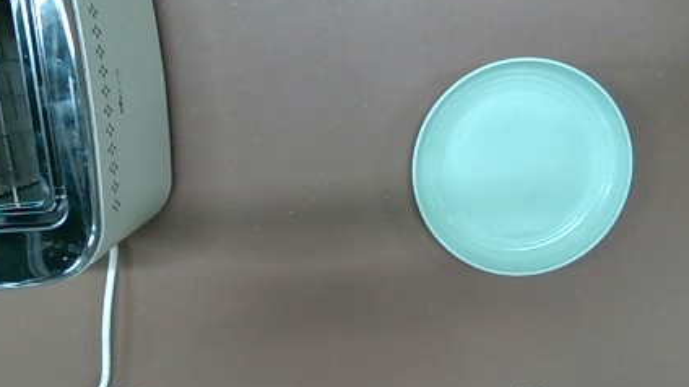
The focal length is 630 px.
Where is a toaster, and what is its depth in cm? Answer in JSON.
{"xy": [33, 5], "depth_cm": 38.0}
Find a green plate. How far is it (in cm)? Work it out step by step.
Pixel: (520, 171)
Endpoints: (413, 167), (631, 167)
Apparent size = 631 − 413 = 218 px
Actual size ≈ 19.8 cm
Depth = focal length × actual size ÷ apparent size = 630 × 19.8 ÷ 218 = 57.2 cm
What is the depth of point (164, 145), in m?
0.545
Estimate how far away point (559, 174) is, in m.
0.582
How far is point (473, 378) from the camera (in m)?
0.620
